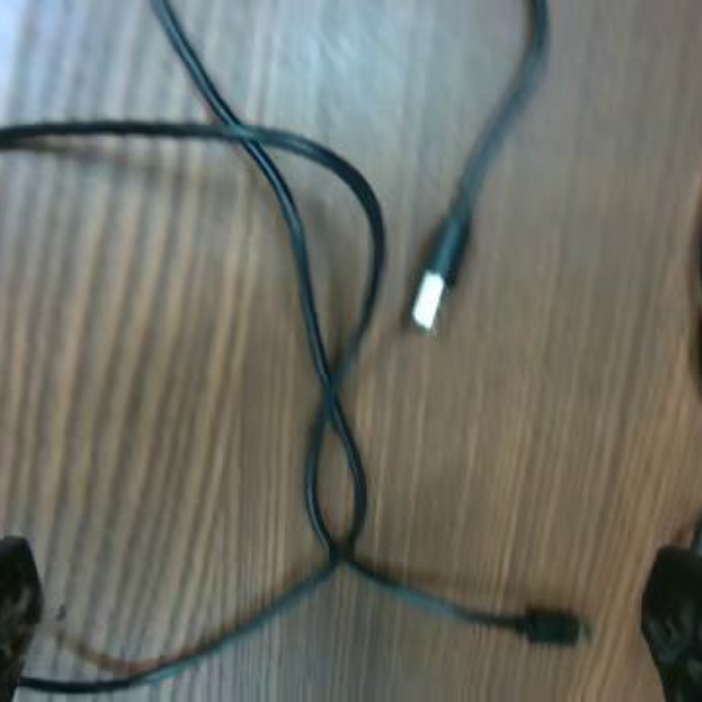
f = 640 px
- What movement along the gripper's own three axes takes its tips to the small plug @ (552, 624)?
- Right 66 millimeters, down 95 millimeters and forward 72 millimeters.
